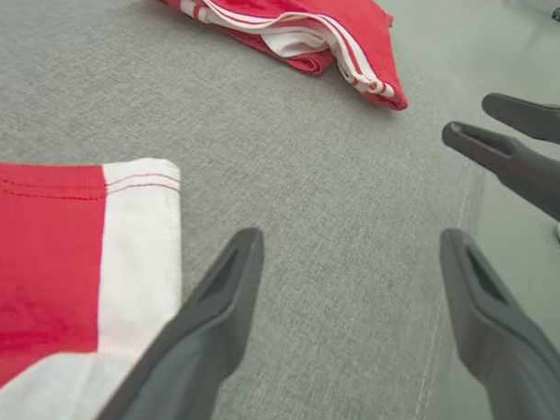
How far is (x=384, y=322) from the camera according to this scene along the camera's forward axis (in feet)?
0.593

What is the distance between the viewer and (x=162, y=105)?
227mm

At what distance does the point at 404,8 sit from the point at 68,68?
182.2 centimetres

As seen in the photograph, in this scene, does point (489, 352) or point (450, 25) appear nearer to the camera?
point (489, 352)

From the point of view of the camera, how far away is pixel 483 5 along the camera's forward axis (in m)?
1.986

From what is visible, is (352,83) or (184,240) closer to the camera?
(184,240)

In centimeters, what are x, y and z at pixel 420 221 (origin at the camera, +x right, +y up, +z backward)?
(7.4, -0.6, -22.8)

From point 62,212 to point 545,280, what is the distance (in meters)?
0.767

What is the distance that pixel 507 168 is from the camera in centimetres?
14.9

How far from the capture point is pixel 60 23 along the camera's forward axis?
25.7 cm

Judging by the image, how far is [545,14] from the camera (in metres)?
2.099

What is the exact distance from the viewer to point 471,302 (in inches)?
3.23

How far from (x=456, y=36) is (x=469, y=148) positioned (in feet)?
5.755

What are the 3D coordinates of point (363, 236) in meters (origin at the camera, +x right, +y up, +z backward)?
(0.040, -0.013, -0.208)

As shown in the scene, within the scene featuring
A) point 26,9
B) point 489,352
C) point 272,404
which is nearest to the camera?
point 489,352

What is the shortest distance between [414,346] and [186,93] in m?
0.167

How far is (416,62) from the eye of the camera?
13.93 inches

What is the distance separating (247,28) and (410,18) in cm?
165.2

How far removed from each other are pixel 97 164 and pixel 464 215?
0.615 feet

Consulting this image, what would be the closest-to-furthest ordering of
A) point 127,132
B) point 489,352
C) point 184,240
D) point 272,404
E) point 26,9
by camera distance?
point 489,352 → point 272,404 → point 184,240 → point 127,132 → point 26,9

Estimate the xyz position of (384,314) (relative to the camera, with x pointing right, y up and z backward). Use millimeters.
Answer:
(44, -45, -183)

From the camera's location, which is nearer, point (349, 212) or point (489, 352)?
point (489, 352)

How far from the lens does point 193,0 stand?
0.269 m
